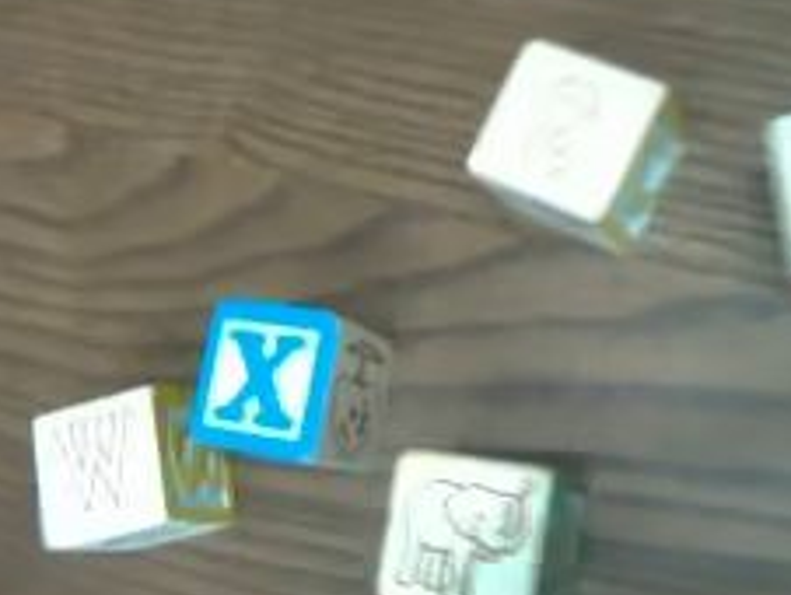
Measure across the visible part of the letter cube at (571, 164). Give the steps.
Real span ≈ 3.2 cm
Opposite edges: (546, 221), (615, 68)
Span in the image = √((615 - 546)² + (221 - 68)²) = 168 px
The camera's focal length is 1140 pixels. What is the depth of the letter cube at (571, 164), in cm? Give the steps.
Distance = focal length · real span / span in the image = 1140 · 3.2 / 168 = 21.7 cm
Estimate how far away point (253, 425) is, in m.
0.230
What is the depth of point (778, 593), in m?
0.221
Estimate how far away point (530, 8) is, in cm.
26.1
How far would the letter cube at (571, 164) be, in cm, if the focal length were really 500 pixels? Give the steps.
Distance = focal length · real span / span in the image = 500 · 3.2 / 168 = 9.5 cm
